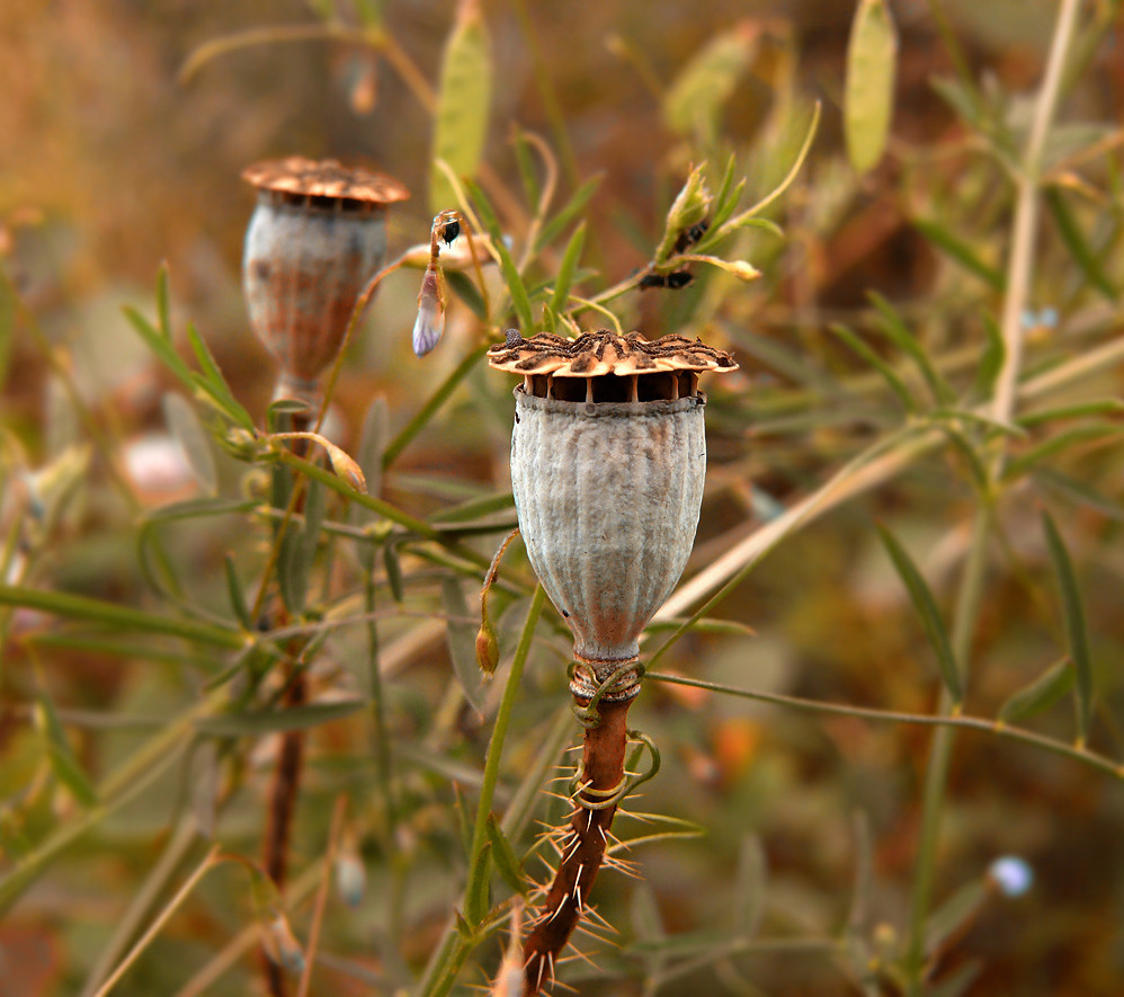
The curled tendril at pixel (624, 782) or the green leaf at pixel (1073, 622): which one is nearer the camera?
curled tendril
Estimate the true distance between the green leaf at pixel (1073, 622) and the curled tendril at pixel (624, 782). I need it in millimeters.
45
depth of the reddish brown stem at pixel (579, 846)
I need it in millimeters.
88
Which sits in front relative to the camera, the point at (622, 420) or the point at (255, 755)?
point at (622, 420)
